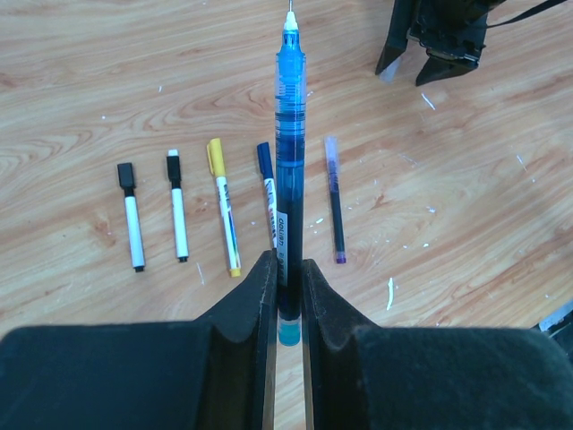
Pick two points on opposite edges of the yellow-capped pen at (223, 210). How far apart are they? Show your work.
True size ≈ 14.0 cm
Edge pixels: (212, 139), (234, 276)
Apparent size = √((234 − 212)² + (276 − 139)²) = 139 px
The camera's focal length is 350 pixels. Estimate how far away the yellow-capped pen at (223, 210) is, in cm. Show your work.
Distance = focal length × true size ÷ apparent size = 350 × 14.0 ÷ 139 = 35.3 cm
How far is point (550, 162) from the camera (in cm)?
46.1
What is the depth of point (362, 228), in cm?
37.9
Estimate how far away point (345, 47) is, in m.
0.435
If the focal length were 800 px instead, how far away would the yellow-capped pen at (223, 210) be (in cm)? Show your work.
Distance = focal length × true size ÷ apparent size = 800 × 14.0 ÷ 139 = 80.6 cm
